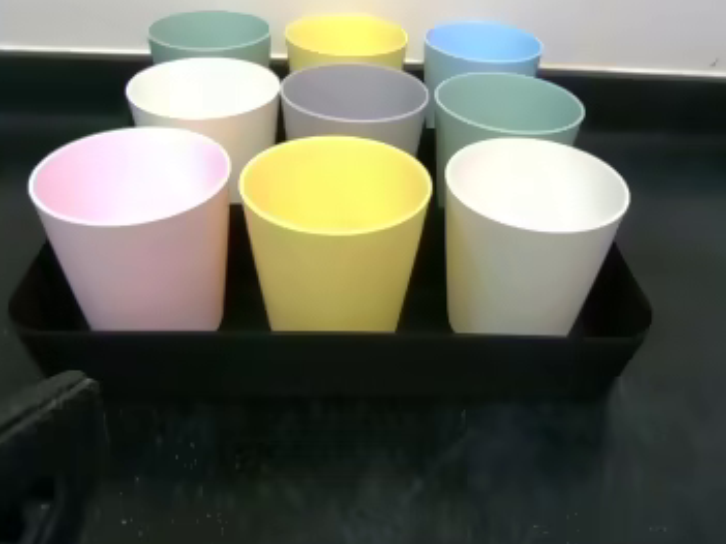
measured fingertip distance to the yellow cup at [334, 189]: 207 mm
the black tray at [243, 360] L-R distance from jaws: left by 66 mm
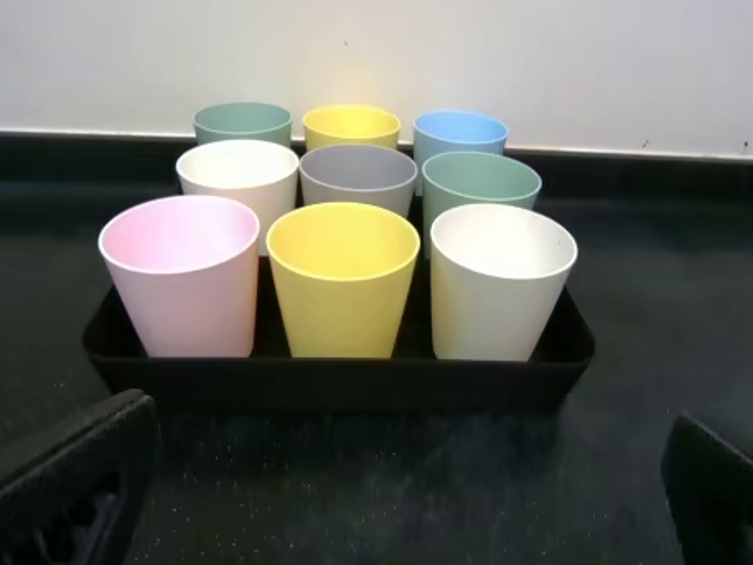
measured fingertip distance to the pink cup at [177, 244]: 230 mm
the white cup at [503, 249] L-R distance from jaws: right by 54 mm
